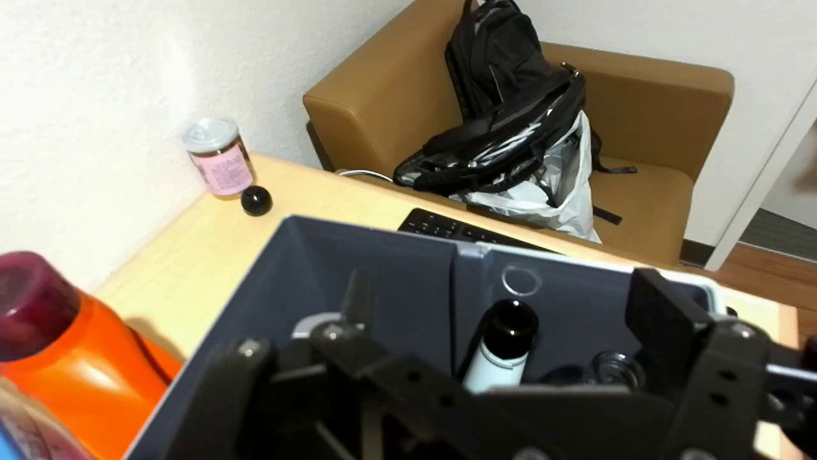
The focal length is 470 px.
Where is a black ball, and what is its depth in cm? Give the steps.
Position in the image: (255, 201)
Opposite edges: (240, 200), (272, 200)
Size in the image = 272 - 240 = 32 px
True size ≈ 4.9 cm
Depth = focal length × true size / size in the image = 470 × 4.9 / 32 = 72.0 cm
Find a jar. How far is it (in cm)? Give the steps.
Position in the image: (221, 162)
Opposite edges: (200, 119), (242, 191)
Size in the image = √((242 - 200)² + (191 - 119)²) = 83 px
True size ≈ 13.0 cm
Depth = focal length × true size / size in the image = 470 × 13.0 / 83 = 73.6 cm
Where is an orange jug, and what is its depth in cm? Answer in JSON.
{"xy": [89, 370], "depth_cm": 36.2}
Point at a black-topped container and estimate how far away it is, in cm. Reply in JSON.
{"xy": [510, 329], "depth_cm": 23.0}
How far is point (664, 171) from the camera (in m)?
1.224
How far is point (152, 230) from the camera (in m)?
0.752
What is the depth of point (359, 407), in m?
0.100
